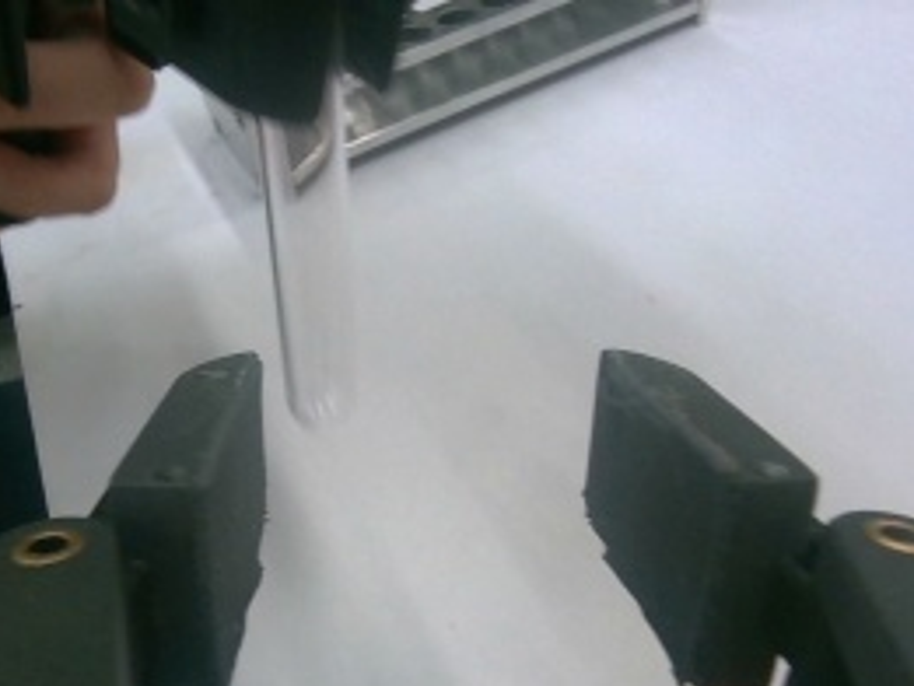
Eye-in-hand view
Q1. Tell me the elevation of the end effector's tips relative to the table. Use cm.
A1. 9.1

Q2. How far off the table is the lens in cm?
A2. 17.8

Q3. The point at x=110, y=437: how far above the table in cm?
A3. 0.0

